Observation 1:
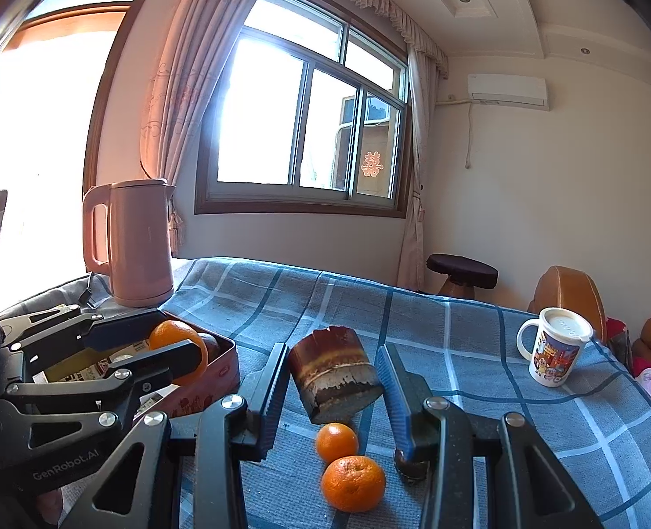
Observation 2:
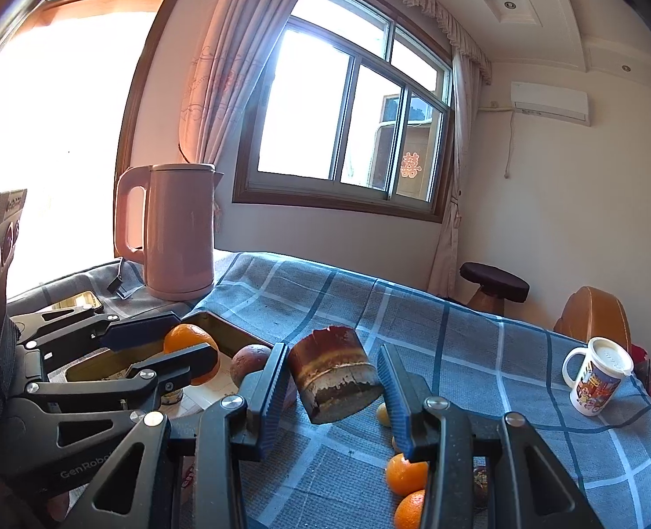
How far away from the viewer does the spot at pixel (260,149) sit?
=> about 120 cm
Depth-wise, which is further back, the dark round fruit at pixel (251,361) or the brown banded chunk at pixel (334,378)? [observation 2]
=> the dark round fruit
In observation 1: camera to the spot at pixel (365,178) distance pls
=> about 212 cm
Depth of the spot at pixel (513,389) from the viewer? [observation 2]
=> about 28 cm
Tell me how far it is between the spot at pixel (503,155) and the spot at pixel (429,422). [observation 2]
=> about 270 cm
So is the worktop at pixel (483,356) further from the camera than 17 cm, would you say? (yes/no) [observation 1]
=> yes
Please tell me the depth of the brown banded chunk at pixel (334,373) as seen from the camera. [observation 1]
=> about 9 cm
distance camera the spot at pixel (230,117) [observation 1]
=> about 120 cm
